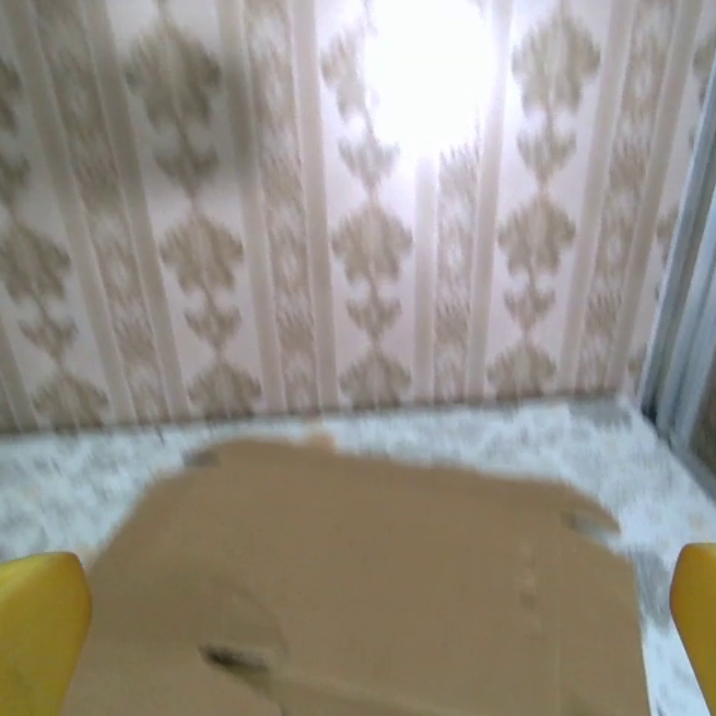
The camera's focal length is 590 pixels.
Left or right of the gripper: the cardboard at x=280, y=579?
left
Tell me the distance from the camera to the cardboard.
0.380 m
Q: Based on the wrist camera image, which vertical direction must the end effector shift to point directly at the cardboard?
down
